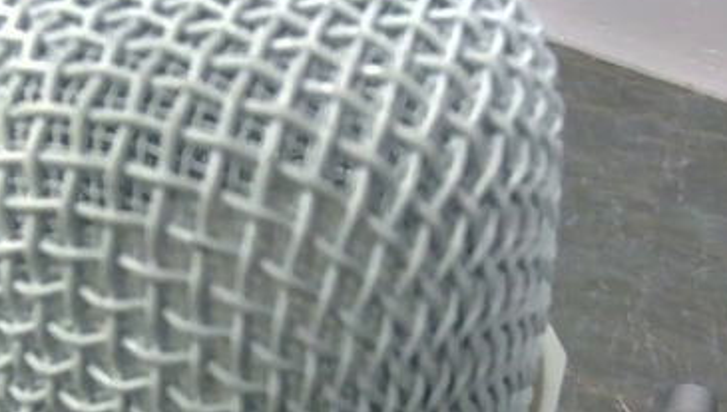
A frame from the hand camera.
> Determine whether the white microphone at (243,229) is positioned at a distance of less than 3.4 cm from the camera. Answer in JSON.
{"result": false}
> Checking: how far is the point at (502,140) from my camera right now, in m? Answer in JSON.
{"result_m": 0.060}
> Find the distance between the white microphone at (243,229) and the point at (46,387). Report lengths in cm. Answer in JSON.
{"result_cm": 1.8}
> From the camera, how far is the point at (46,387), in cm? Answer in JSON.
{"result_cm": 5.7}
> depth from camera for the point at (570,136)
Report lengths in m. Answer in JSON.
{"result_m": 0.612}
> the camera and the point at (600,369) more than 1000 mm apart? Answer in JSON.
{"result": false}
